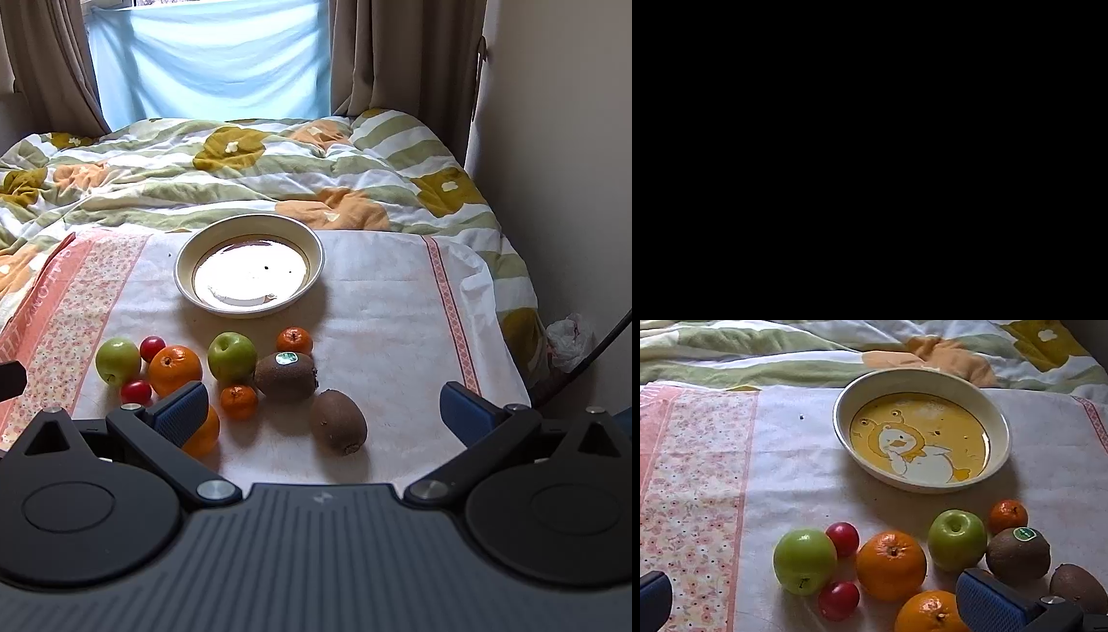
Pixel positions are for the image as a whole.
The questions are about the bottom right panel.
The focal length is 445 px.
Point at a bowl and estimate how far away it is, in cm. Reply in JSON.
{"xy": [999, 433], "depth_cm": 46.9}
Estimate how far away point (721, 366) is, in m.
0.930
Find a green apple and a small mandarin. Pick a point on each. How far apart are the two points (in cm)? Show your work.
Green apple: pixel (804, 561), depth ~ 34.5 cm
Small mandarin: pixel (1008, 517), depth ~ 38.6 cm
Gap in the image plane ~ 19.1 cm
Depth gap = 38.6 - 34.5 = 4.1 cm
Straight-line distance = sqrt(gap in the image plane**2 + depth gap**2) = sqrt(19.1**2 + 4.1**2) = 19.5 cm
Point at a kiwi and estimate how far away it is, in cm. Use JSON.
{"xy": [1018, 554], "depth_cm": 34.5}
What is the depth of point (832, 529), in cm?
38.7
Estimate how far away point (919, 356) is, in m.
0.940
